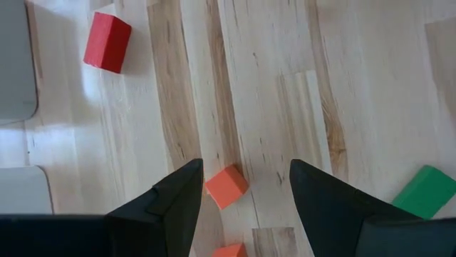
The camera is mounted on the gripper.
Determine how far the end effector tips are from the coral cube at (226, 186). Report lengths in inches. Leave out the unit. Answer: 4.5
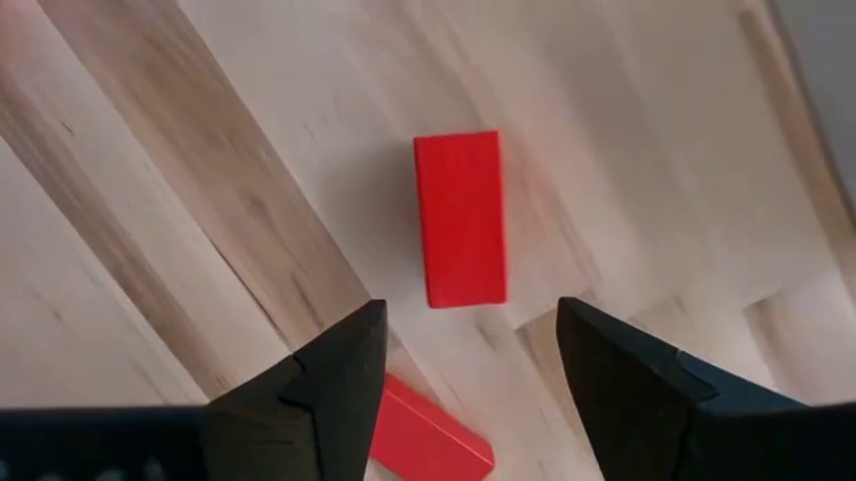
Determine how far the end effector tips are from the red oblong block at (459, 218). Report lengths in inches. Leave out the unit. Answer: 1.8
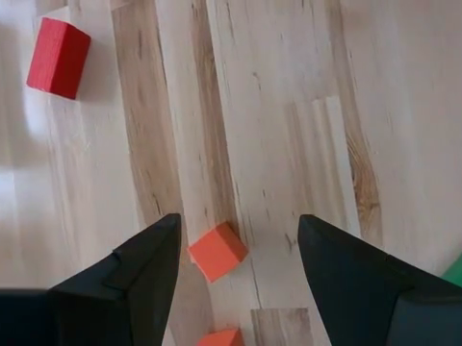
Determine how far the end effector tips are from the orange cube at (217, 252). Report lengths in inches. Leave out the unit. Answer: 4.5
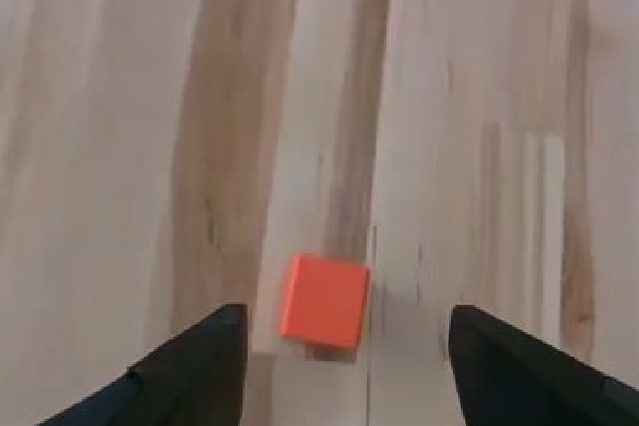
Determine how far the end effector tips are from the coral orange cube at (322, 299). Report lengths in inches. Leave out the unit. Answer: 3.6
